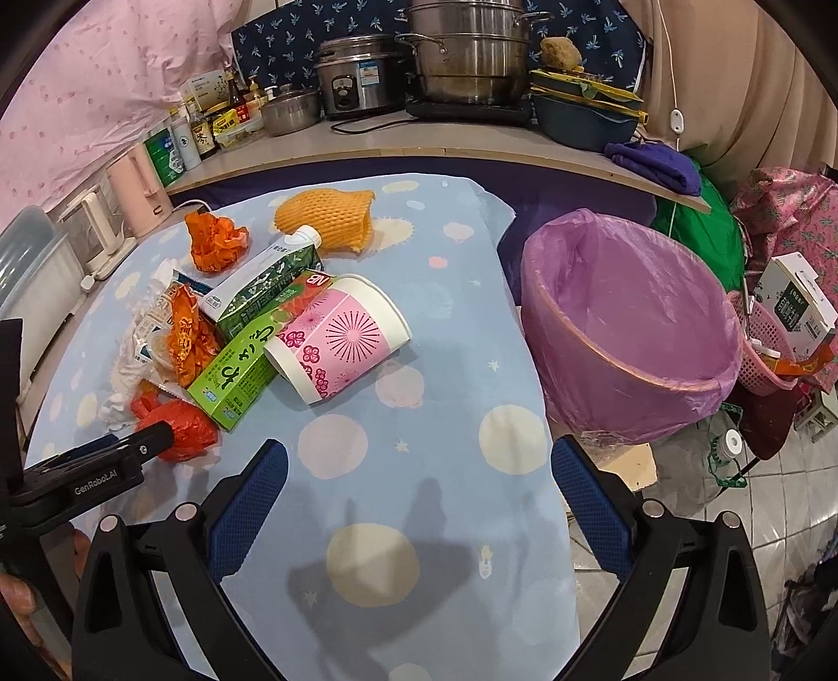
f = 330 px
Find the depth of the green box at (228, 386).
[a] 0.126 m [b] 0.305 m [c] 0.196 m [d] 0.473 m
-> c
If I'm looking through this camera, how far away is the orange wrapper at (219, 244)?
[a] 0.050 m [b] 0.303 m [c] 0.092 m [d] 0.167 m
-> b
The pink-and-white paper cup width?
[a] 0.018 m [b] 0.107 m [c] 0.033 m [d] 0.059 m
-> d
